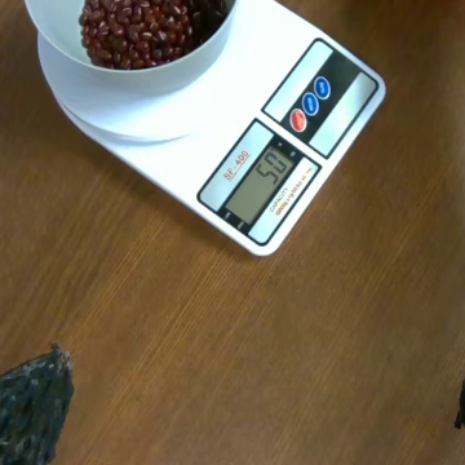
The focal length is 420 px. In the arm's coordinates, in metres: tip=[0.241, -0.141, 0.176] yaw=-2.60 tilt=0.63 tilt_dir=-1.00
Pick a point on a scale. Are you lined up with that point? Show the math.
Scale: pixel (239, 141)
Spot straight below the gripper: (277, 333)
Offset right in the image: about -0.025 m
Offset up in the image: about 0.125 m
Image right, in the arm's axes = (cos(yaw), sin(yaw)) = (cos(-2.60), sin(-2.60)) = (-0.857, -0.516)
Image up, in the arm's axes = (-sin(yaw), cos(yaw)) = (0.516, -0.857)
Move = offset right * image right + offset up * image up = -0.025 * (-0.857, -0.516) + 0.125 * (0.516, -0.857) = (0.086, -0.094) m
Goal = tip + move = (0.241, -0.141) + (0.086, -0.094) = (0.327, -0.235) m
Distance to move = sqrt(0.086^2 + (-0.094)^2) = 0.127 m
Lined up (within 0.02 m)? 0.127 >= 0.02, so no
